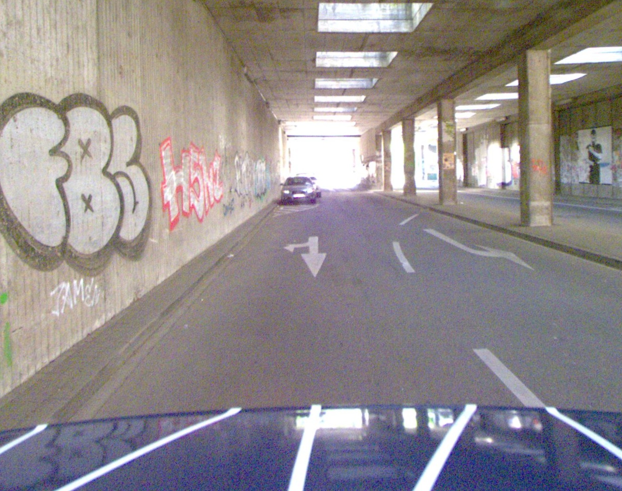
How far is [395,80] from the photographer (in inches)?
617

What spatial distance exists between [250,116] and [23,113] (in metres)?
12.5

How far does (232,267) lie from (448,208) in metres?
10.7

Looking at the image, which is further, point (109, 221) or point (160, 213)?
point (160, 213)

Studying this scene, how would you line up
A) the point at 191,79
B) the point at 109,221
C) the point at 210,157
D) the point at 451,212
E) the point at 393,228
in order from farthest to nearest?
1. the point at 451,212
2. the point at 393,228
3. the point at 210,157
4. the point at 191,79
5. the point at 109,221

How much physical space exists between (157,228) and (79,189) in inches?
82.6

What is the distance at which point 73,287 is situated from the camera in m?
4.14

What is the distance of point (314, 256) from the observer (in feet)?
30.4

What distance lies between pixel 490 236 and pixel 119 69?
28.9ft

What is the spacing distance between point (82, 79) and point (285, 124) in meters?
28.7

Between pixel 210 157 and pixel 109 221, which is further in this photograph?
pixel 210 157

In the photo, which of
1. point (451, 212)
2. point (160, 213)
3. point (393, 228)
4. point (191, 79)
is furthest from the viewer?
point (451, 212)

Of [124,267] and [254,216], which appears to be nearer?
[124,267]

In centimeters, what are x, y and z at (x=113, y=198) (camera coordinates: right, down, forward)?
(-210, -52, 486)

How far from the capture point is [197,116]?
27.4ft

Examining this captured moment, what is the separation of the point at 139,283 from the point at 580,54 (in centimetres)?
1337

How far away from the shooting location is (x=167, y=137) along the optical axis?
6581 millimetres

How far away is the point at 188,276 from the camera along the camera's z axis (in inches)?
290

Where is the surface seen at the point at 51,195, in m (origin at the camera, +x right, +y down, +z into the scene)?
(-2.12, -0.42, 3.74)

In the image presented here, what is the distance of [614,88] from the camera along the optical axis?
18837 millimetres

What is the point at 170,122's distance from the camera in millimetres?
6726

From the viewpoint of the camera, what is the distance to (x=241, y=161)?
13598mm

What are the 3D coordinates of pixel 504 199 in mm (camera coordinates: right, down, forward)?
(10023, -2443, 23493)
